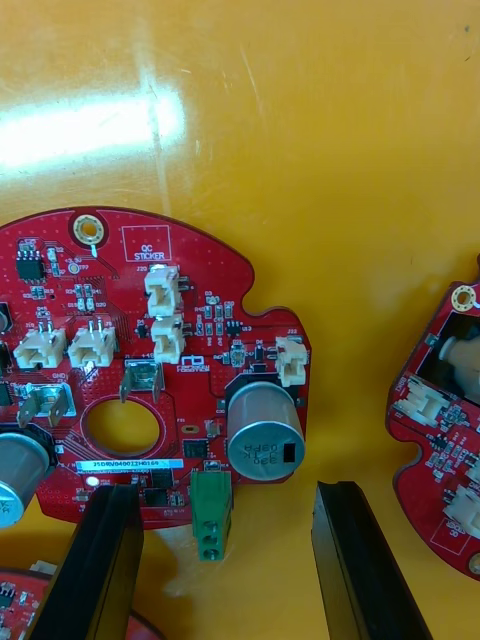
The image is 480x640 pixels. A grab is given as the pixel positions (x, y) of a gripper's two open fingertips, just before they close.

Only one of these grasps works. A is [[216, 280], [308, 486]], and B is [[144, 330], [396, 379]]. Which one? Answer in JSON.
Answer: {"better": "A", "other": "slips"}

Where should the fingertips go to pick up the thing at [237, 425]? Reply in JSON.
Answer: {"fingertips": [[169, 406], [356, 399]]}

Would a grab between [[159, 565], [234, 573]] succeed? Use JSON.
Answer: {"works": false, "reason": "misses"}

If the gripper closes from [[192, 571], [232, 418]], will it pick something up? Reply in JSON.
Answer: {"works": false, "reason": "blocked"}

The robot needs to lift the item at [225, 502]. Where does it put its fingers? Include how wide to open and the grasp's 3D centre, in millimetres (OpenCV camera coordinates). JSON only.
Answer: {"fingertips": [[150, 492], [267, 508]], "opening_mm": 31, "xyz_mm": [-5, 51, 104]}

